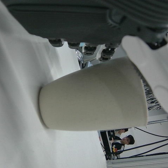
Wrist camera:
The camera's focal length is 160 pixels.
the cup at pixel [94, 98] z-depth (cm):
15.1
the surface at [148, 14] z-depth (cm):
6.8
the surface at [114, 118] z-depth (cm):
15.2
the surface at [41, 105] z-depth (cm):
17.5
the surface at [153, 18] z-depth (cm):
6.8
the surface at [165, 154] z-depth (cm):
71.7
